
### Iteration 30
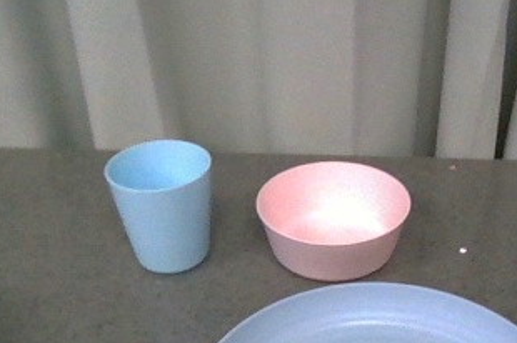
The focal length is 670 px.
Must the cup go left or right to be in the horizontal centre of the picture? right
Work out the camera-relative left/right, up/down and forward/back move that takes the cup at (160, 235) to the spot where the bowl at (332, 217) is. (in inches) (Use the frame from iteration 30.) 5.0 inches right, 0.7 inches up, 3.2 inches forward
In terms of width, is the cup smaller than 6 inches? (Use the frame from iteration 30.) yep

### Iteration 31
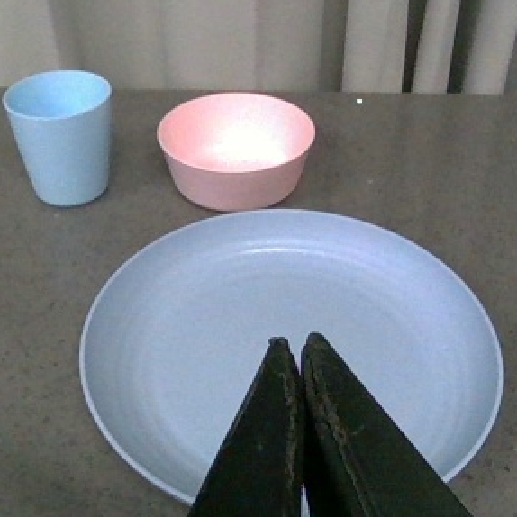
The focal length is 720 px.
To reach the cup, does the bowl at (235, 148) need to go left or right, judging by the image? left
